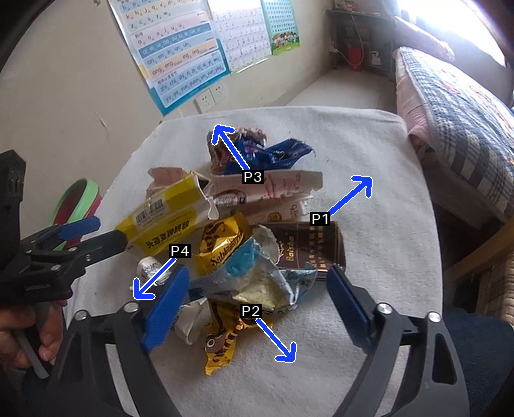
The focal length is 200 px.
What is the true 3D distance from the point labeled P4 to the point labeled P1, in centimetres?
28.2 cm

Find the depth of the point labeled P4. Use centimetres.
14.6 cm

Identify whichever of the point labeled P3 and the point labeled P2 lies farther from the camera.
The point labeled P3

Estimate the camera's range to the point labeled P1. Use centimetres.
21.0 cm

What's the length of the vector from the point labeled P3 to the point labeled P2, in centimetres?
36.7 cm

